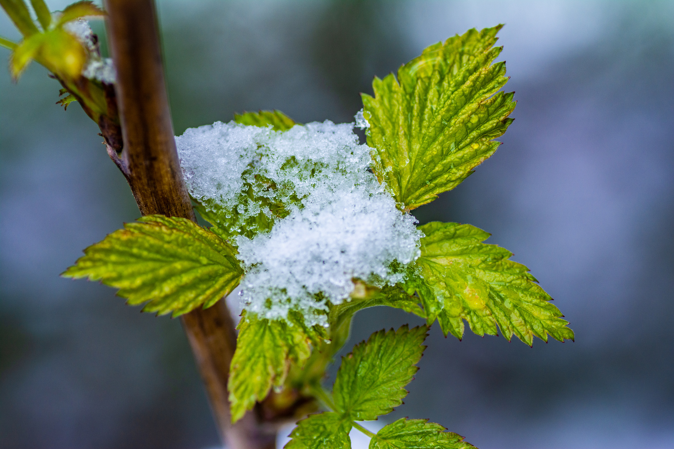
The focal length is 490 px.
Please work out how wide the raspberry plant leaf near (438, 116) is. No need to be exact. I'd estimate 21mm.
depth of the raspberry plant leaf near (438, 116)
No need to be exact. Close to 74mm.
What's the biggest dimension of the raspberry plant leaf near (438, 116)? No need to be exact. That's around 30mm.
